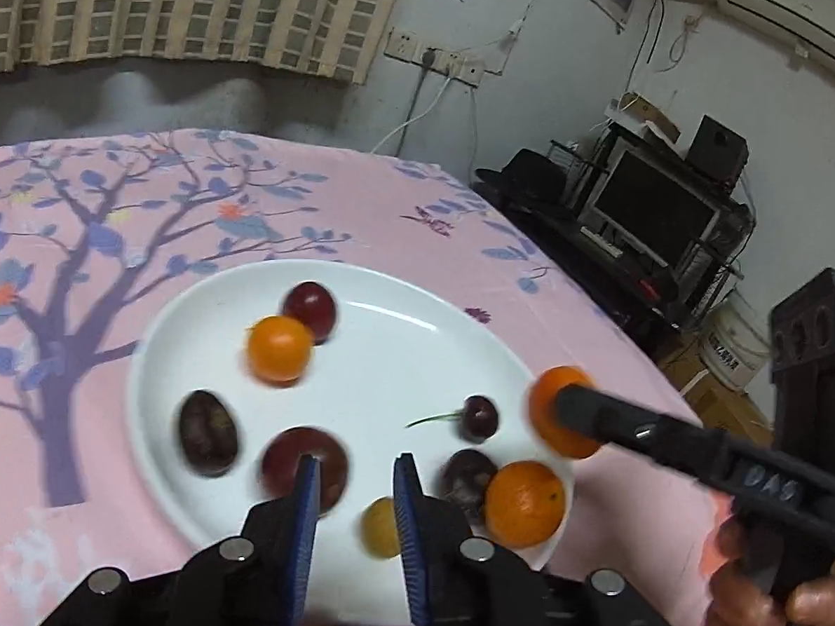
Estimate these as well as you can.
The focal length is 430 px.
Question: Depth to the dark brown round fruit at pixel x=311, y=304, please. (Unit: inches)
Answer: It's about 10.7in away.

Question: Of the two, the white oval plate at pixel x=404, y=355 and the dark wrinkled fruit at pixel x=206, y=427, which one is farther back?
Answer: The white oval plate lies farther out.

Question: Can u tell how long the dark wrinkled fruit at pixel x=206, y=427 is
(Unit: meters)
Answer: That's around 0.041m.

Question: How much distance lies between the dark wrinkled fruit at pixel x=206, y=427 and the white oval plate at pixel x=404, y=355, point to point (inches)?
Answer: About 6.6in, straight-line.

